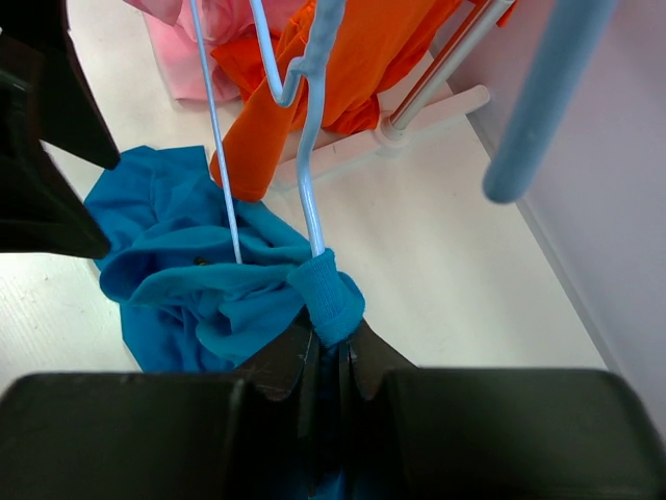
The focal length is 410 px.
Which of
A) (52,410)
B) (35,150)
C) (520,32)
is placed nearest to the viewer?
(52,410)

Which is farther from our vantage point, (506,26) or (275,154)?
(506,26)

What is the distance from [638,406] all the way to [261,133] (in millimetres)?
308

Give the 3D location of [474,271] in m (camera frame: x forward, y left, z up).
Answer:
(0.577, -0.204, -0.033)

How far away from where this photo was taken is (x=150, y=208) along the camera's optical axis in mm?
445

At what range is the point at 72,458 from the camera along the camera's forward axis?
30 mm

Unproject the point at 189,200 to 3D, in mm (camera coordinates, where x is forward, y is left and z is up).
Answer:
(428, 146, 50)

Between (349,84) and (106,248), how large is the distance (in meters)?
0.266

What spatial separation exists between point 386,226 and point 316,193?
4.08 inches

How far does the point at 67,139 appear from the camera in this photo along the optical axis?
247mm

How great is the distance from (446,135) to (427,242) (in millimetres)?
171

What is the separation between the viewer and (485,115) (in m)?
0.638

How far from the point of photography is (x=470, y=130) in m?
0.627

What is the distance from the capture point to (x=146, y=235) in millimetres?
395

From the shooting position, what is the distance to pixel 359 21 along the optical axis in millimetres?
278

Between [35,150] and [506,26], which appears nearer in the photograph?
[35,150]

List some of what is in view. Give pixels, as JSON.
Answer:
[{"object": "pale blue hanger", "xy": [308, 156]}]

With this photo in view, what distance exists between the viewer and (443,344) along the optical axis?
21.25 inches
